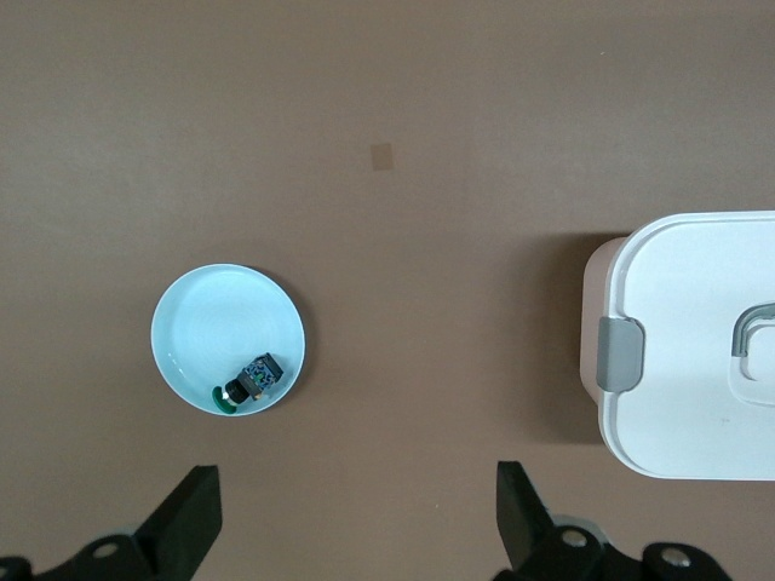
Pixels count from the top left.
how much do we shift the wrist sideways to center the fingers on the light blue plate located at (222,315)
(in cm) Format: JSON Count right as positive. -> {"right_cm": -19.4}
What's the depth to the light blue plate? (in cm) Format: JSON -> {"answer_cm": 56.5}
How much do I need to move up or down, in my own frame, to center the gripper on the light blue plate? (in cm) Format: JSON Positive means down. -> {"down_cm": -0.4}
